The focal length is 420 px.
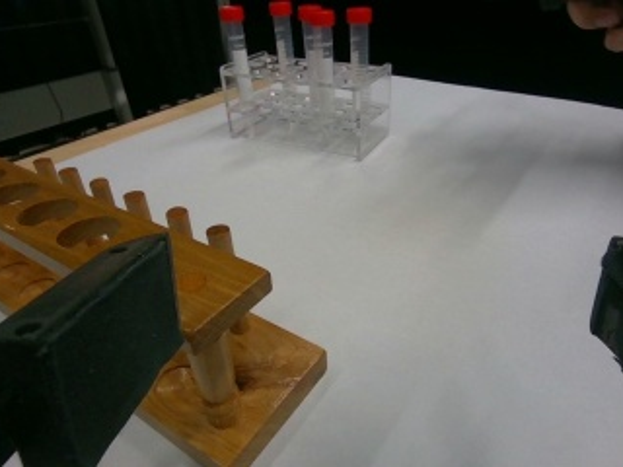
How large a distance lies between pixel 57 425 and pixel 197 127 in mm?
480

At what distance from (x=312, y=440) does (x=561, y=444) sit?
104 millimetres

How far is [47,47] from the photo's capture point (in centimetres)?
166.1

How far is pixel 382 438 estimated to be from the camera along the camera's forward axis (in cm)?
17.8

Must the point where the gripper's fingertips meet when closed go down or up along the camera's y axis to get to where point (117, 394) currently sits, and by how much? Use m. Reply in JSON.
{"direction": "down", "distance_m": 0.018}

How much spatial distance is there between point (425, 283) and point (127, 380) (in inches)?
8.34

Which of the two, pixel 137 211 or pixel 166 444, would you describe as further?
pixel 137 211

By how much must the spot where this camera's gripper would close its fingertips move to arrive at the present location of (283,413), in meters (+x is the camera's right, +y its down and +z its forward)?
(-0.031, 0.071, 0.072)

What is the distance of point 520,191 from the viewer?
0.340 m

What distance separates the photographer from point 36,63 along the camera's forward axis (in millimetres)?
1662

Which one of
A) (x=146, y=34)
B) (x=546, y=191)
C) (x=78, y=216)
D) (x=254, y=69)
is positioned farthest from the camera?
(x=146, y=34)

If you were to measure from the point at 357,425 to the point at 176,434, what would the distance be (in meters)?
0.075

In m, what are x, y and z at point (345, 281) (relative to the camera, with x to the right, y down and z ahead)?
(0.022, 0.030, 0.265)

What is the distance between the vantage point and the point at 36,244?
165mm

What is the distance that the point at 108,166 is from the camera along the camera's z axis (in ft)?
1.398

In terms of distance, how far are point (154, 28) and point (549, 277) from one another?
246.4 cm

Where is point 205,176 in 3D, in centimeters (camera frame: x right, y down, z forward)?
(-9.7, -5.3, 39.8)

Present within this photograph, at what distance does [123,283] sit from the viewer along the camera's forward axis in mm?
71

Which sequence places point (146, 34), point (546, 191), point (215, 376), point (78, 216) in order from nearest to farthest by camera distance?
1. point (215, 376)
2. point (78, 216)
3. point (546, 191)
4. point (146, 34)

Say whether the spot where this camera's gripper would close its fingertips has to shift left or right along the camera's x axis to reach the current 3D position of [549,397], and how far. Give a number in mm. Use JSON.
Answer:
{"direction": "right", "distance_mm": 91}

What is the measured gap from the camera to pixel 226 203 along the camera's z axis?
1.161 feet

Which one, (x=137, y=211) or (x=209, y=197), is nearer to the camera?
(x=137, y=211)

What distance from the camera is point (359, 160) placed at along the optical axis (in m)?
0.405

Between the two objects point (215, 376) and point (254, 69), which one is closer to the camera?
point (215, 376)

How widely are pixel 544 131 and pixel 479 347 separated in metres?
0.330

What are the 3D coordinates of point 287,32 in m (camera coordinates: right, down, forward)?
(-0.024, -0.207, 0.437)

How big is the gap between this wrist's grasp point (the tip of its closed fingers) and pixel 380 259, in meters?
0.170
